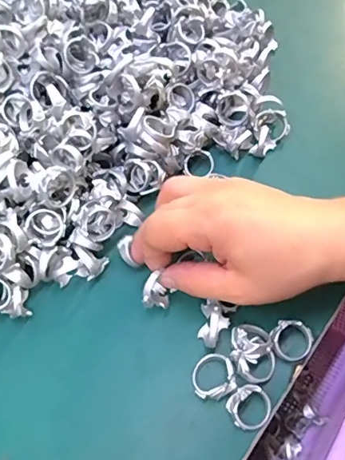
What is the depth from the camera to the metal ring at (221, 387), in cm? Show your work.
Edge pixels: (214, 353), (214, 400)
Actual size across the line of sight ≈ 2.8 cm
Apparent size = 400 - 353 = 47 px
Focal length ≈ 460 px
Depth = focal length · actual size / apparent size = 460 · 2.8 / 47 = 27.4 cm
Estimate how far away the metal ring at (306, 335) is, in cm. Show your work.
Edge pixels: (271, 339), (314, 339)
Actual size across the line of sight ≈ 2.6 cm
Apparent size = 314 - 271 = 43 px
Depth = focal length · actual size / apparent size = 460 · 2.6 / 43 = 27.8 cm
